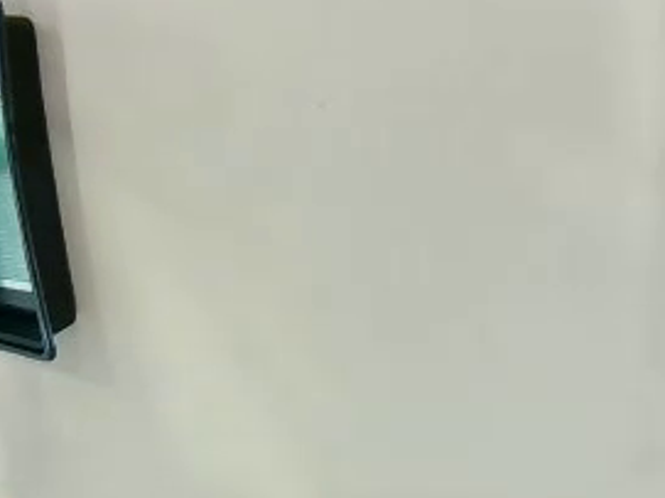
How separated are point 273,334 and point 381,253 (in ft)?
0.238

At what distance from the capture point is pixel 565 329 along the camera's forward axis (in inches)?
11.48

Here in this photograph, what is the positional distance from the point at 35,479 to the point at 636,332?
423 millimetres

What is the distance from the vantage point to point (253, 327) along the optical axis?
1.255 ft

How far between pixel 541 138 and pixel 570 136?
0.034ft

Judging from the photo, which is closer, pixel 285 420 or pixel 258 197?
pixel 258 197

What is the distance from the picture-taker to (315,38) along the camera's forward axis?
1.065 feet

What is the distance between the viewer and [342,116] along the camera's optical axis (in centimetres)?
32.6

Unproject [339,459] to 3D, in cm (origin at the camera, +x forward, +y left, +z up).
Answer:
(37.2, -0.3, -9.1)

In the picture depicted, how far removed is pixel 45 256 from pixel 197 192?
4.16 inches

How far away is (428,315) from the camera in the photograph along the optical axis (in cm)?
32.4

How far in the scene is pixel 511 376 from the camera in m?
0.309

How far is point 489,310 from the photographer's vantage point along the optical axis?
30.8cm

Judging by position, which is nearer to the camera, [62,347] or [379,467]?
[379,467]

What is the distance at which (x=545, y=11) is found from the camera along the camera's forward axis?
0.268 metres

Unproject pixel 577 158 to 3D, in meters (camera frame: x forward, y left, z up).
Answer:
(0.274, -0.078, 0.030)

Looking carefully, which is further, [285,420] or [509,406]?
[285,420]

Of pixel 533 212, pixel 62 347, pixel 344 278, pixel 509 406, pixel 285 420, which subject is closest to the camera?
pixel 533 212

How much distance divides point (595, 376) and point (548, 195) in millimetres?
64

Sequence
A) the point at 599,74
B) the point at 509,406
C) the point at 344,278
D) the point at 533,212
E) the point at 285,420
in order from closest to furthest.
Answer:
the point at 599,74 < the point at 533,212 < the point at 509,406 < the point at 344,278 < the point at 285,420

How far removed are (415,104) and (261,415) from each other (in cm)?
16.7

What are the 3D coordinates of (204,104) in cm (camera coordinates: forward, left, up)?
(36.7, 5.4, 6.2)

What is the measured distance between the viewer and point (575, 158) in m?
0.274
